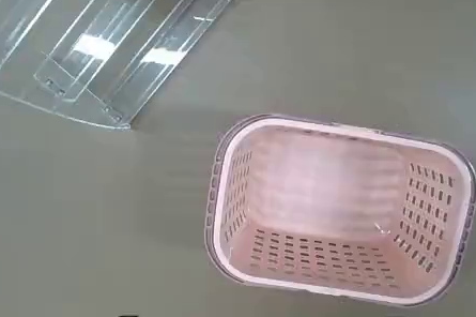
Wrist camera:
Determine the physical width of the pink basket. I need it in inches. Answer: 7.8
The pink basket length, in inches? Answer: 11.8
